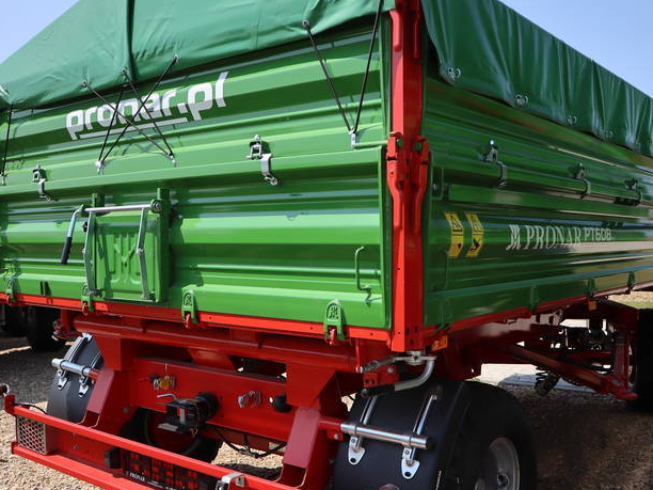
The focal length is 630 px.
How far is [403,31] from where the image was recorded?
2.46m

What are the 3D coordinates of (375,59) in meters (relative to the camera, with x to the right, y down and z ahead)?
(0.20, -0.74, 2.56)

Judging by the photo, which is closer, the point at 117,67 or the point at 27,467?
the point at 117,67

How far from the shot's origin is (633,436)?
529 cm

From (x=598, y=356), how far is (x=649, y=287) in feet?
2.45

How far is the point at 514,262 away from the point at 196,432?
6.65 ft

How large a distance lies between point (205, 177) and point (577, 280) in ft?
7.81

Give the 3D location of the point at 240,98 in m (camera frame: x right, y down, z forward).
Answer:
(-0.40, -0.69, 3.04)

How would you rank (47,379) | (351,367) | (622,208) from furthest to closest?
(47,379), (622,208), (351,367)

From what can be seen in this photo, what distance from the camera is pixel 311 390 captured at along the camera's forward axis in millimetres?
2958

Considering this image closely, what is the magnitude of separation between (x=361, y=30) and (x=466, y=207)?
2.92 ft

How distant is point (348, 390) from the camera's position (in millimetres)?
3113

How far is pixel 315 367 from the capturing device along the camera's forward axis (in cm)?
292

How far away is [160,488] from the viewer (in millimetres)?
3249

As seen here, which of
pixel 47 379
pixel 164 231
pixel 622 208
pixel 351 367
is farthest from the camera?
pixel 47 379

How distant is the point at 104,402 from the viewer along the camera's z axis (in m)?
3.85

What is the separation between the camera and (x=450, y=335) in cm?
299

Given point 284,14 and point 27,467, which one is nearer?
point 284,14

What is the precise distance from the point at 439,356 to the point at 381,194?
104cm

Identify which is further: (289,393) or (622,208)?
(622,208)

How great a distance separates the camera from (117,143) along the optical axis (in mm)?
3610

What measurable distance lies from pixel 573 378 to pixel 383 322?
111 inches

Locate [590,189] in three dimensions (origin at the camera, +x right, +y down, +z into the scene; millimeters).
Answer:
(1693, -356, 3987)
